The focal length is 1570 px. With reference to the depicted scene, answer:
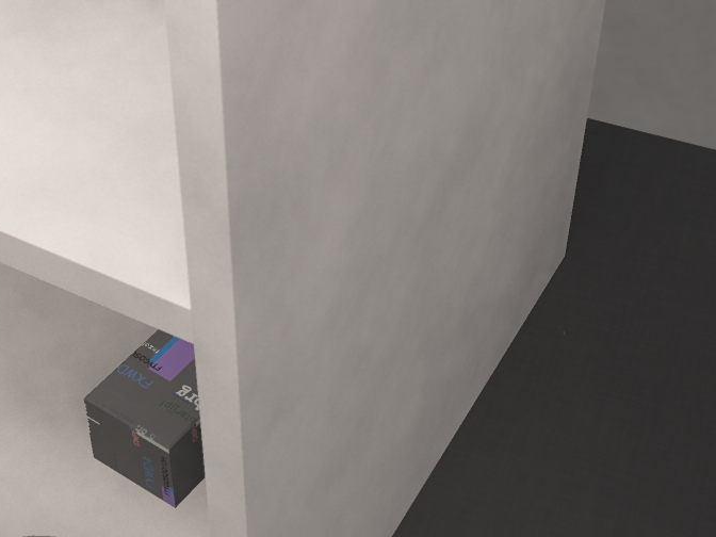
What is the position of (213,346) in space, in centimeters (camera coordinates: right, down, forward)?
(-3.7, 2.0, 40.6)

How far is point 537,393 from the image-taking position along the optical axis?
67.3cm

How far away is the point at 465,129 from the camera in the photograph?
515mm

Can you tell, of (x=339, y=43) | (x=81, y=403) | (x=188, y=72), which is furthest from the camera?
(x=81, y=403)

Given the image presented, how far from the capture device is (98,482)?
2.037ft

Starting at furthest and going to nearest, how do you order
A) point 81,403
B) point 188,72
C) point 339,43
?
point 81,403 > point 339,43 > point 188,72

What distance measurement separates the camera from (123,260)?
0.413m

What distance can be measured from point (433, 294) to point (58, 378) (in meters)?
0.189

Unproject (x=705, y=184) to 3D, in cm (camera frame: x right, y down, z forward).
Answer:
(17.1, -4.1, 76.8)

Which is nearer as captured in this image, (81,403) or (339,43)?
(339,43)

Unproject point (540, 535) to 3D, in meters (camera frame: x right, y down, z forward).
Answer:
(0.073, 0.106, 0.622)

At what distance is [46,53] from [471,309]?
0.685 feet

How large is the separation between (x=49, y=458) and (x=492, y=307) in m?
0.188

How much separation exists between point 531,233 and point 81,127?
0.838 feet

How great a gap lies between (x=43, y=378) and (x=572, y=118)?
0.246 metres

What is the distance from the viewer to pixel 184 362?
0.614m

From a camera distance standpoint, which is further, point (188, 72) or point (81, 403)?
point (81, 403)

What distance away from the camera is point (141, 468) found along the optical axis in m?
0.609

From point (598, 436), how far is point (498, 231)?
112 millimetres

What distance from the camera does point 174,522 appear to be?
1.995 feet

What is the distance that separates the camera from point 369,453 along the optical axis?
54.9 centimetres

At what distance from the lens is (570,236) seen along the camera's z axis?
29.18 inches
